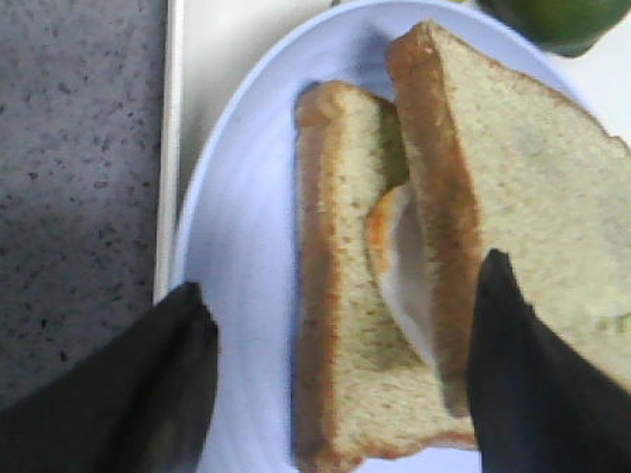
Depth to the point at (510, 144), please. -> I'd estimate 21 cm.
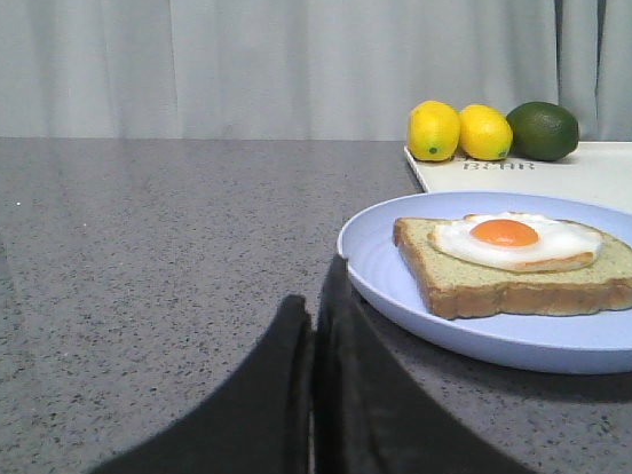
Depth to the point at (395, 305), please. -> I'd estimate 28 cm.
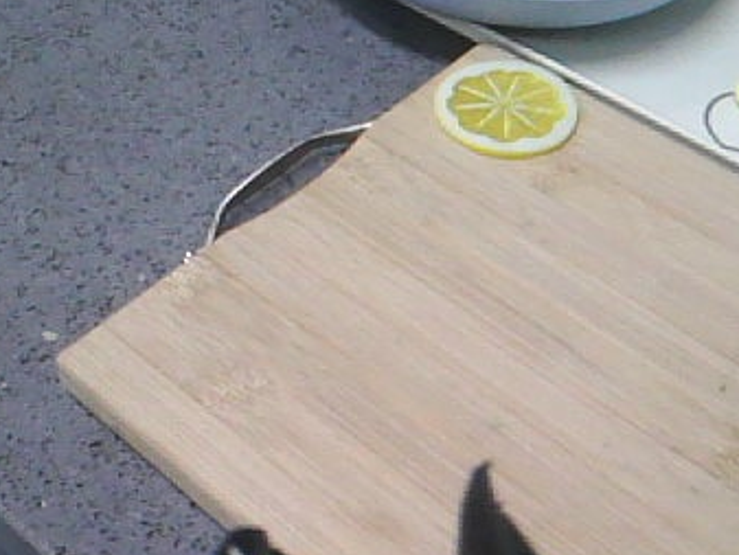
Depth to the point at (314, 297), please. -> I'd estimate 38 cm.
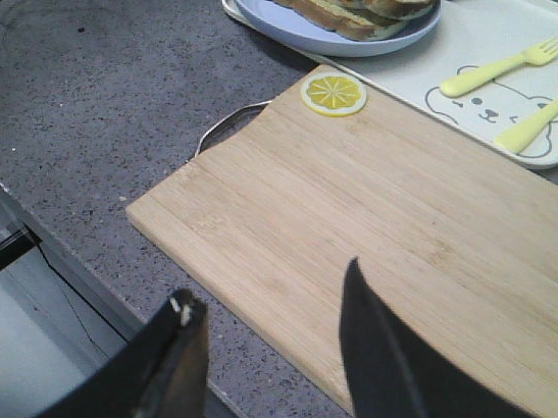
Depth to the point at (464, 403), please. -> I'd estimate 7 cm.
